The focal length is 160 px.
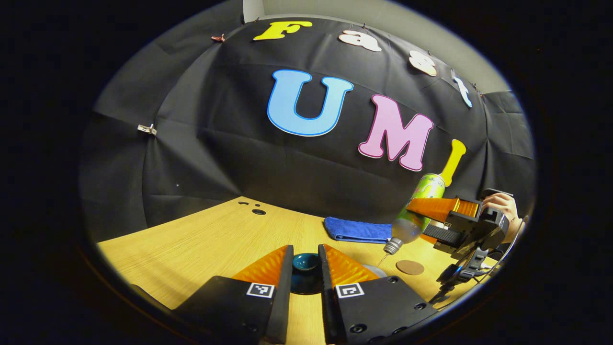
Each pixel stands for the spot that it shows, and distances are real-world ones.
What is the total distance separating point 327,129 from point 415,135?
0.41 meters

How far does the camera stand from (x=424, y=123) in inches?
20.44

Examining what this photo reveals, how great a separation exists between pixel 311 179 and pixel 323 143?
16.9 centimetres

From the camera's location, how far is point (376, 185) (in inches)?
23.28

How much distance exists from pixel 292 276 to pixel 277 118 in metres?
0.57

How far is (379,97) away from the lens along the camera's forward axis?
518mm

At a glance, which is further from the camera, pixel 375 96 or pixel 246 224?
pixel 375 96

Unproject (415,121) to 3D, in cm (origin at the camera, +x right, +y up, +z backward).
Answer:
(50.4, 29.1, -52.3)

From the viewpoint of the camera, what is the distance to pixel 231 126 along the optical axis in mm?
537

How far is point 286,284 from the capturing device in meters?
0.07

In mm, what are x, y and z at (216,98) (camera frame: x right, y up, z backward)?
(-382, 383, -490)

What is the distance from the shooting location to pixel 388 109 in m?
0.52

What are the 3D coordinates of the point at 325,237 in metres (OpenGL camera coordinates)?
(0.061, -0.212, -0.443)

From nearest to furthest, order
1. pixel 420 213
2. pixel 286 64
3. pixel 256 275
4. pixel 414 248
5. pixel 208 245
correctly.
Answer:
pixel 256 275, pixel 420 213, pixel 208 245, pixel 414 248, pixel 286 64

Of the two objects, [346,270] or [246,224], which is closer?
[346,270]

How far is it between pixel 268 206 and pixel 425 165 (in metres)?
0.75

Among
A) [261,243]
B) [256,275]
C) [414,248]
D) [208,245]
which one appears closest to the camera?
[256,275]

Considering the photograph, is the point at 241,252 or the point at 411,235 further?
the point at 241,252

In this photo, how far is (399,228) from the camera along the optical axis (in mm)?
206

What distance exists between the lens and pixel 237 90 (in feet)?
1.64

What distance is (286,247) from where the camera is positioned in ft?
0.44

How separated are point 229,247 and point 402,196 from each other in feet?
2.27

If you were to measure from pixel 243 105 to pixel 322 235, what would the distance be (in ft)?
2.06
